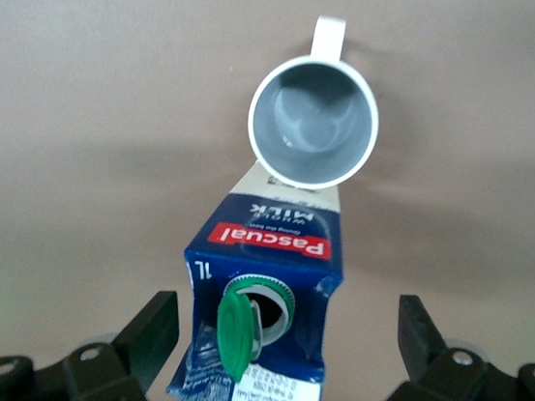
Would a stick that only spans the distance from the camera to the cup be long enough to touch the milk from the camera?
yes
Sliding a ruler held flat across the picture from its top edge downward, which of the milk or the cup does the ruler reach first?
the cup
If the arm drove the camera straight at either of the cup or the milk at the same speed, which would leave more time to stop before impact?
the cup
